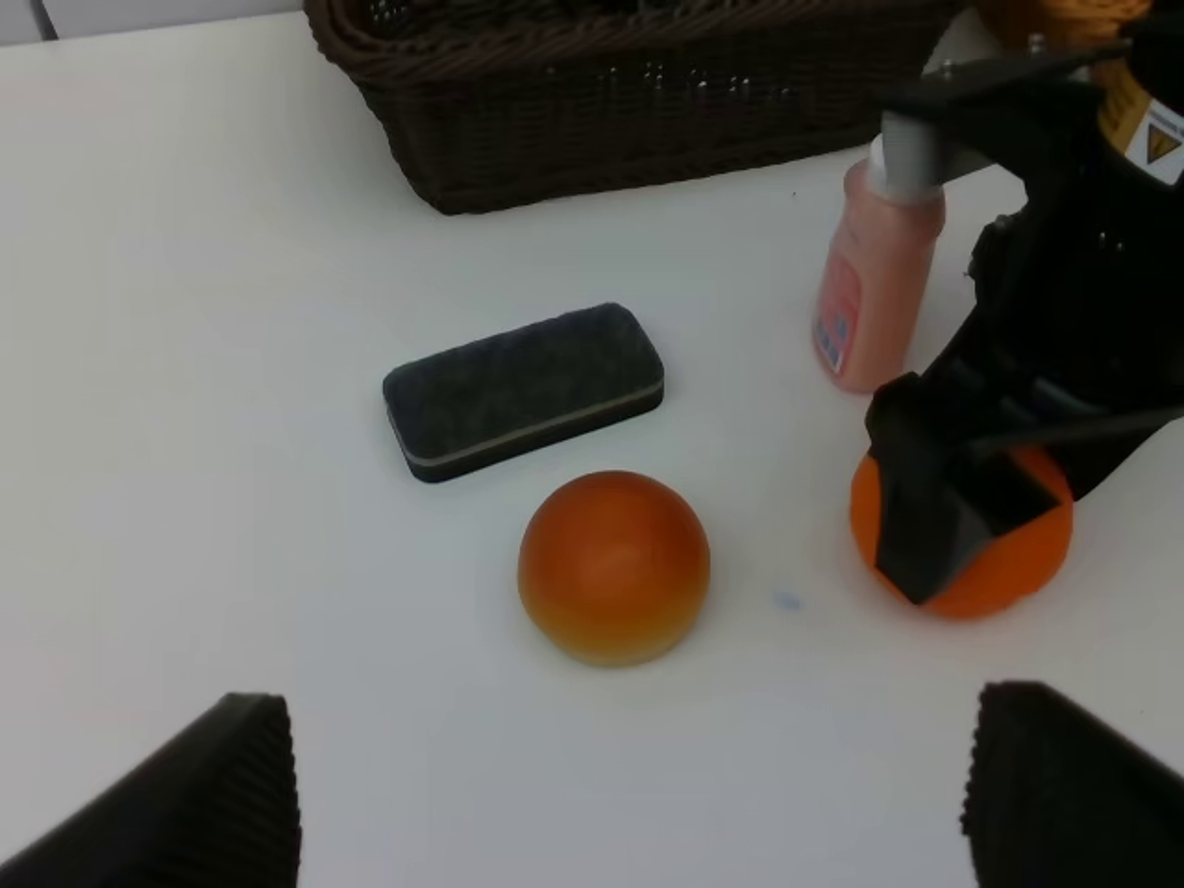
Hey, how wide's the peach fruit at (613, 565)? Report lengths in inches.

2.6 inches

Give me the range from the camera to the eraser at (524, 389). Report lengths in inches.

18.0 inches

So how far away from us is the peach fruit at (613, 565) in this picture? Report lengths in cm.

37.6 centimetres

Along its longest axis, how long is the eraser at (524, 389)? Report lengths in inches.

4.5 inches

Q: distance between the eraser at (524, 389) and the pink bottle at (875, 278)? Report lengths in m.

0.144 metres

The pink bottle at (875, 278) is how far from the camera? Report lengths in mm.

424 millimetres

